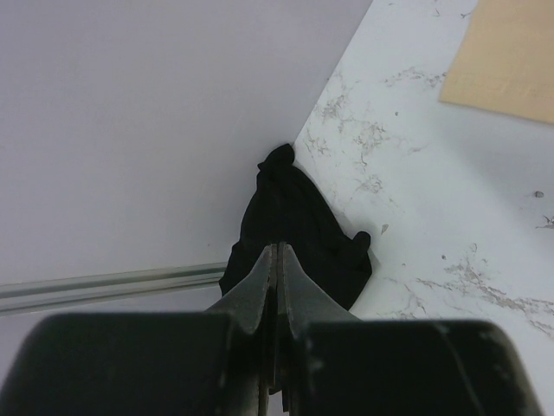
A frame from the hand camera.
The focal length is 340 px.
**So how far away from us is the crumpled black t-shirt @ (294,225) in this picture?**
15.0 inches from the camera.

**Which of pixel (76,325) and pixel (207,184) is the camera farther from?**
Pixel (207,184) is further.

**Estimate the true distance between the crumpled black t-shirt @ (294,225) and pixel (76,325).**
Roughly 13.8 inches in a straight line.

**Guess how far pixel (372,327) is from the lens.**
The camera is 1.3 inches from pixel (372,327).

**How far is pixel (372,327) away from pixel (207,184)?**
16.1 inches or so.

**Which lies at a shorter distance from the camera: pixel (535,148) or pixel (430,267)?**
That would be pixel (535,148).

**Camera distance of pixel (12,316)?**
Around 17.0 inches.

